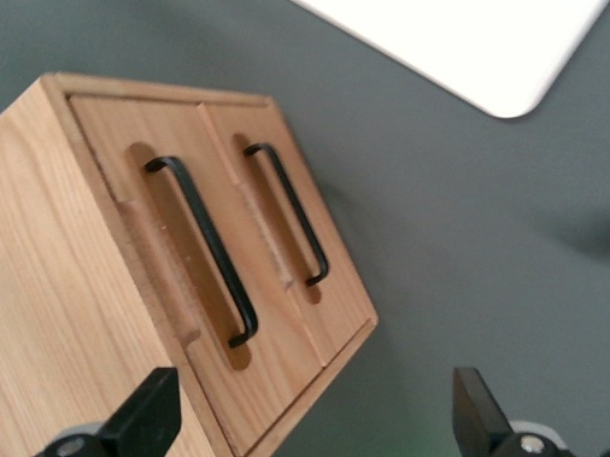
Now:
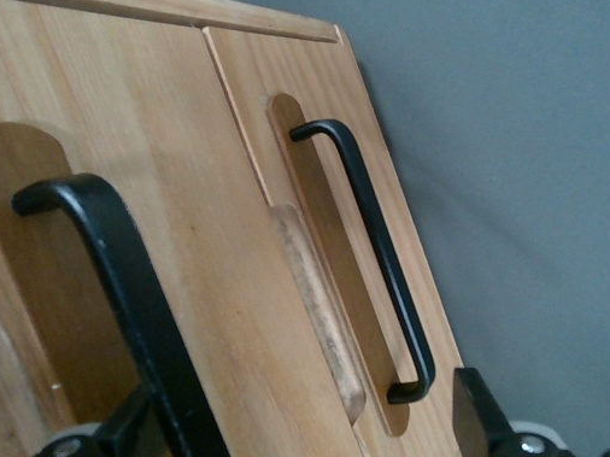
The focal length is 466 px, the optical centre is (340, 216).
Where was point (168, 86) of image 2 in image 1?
[187, 130]
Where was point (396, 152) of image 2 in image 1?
[311, 166]
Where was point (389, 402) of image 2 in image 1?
[308, 285]
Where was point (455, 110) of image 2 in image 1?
[340, 138]
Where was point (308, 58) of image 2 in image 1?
[253, 116]
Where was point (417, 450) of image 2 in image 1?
[327, 315]
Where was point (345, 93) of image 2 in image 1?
[275, 133]
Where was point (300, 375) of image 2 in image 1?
[256, 259]
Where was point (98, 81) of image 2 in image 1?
[162, 128]
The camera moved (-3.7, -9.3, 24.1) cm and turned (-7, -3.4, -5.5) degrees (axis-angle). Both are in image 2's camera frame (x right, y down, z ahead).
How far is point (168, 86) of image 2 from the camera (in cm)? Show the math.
Same point in image 1: (187, 130)
Lens distortion: small
Without the rotation = (187, 130) rotated by (7, 3.4, 5.5) degrees = (224, 58)
Shift in x = 224 - 168 = 56 px
Pixels from centre = 224 - 340 = -116 px
Depth = (focal length * move right - pixels from centre * move ahead) / shift = (466 * (-3.7) - (-116) * 24.1) / 56 = (-1724.2 - (-2795.6)) / 56 = 1071.4 / 56 = 19.1 cm
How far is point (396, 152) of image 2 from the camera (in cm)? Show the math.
Same point in image 1: (311, 166)
Lens distortion: small
Without the rotation = (311, 166) rotated by (7, 3.4, 5.5) degrees = (346, 106)
Shift in x = 346 - 396 = -50 px
Pixels from centre = 346 - 340 = 6 px
Depth = (focal length * move right - pixels from centre * move ahead) / shift = (466 * (-3.7) - 6 * 24.1) / (-50) = (-1724.2 - 144.6) / (-50) = -1868.8 / (-50) = 37.4 cm
